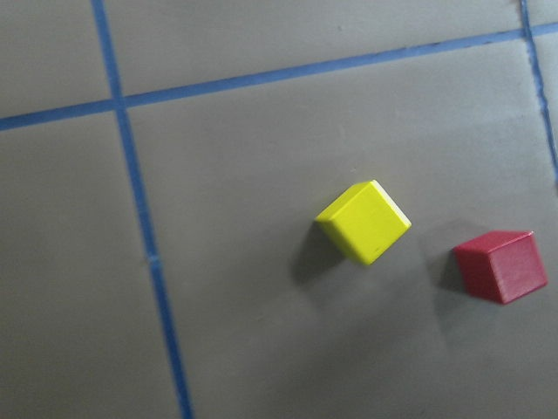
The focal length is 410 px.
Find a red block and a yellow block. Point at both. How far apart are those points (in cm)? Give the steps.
Red block: at (500, 264), depth ~ 33.8 cm
Yellow block: at (363, 222), depth ~ 31.9 cm
Offset in the image plane ~ 12.4 cm
Depth offset = 33.8 - 31.9 = 1.9 cm
Total distance = sqrt(offset in the image plane**2 + depth offset**2) = sqrt(12.4**2 + 1.9**2) = 12.5 cm
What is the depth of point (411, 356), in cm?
37.4
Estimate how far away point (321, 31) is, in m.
0.368
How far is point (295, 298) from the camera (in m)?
0.357
